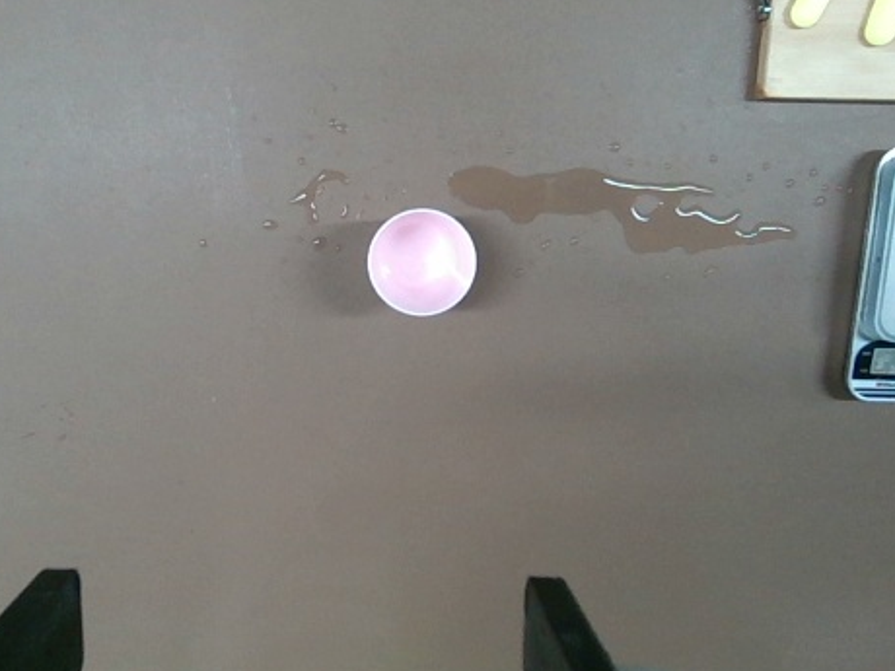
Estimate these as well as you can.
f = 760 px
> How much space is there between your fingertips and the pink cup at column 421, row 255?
Distance is 43.2cm.
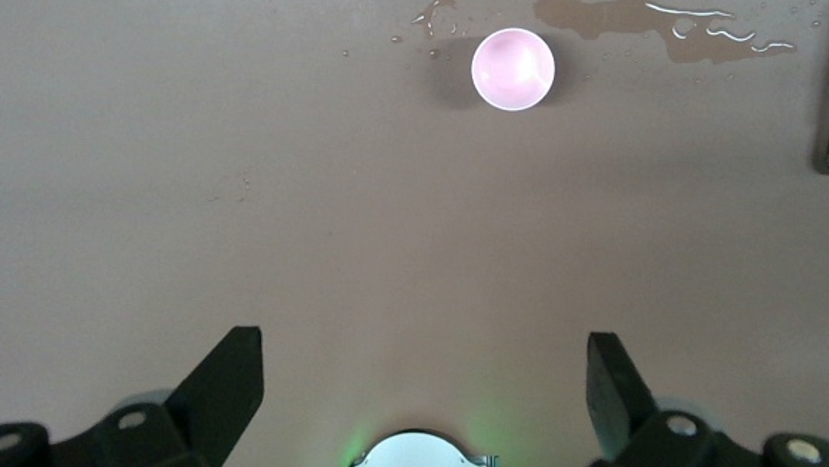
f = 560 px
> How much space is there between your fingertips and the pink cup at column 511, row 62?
Distance is 42.1cm.
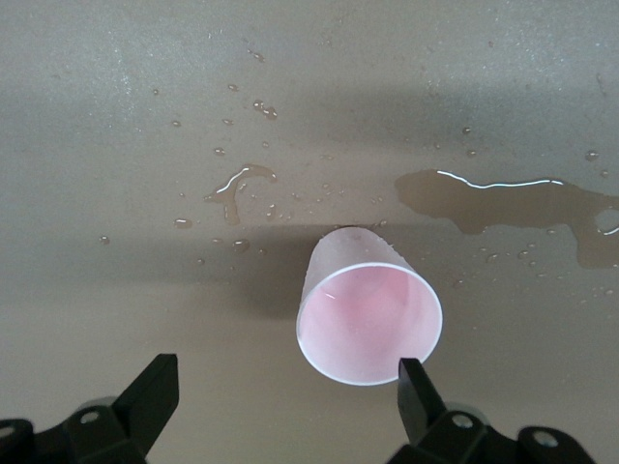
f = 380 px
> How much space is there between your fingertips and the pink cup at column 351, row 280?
Distance is 12.4cm.
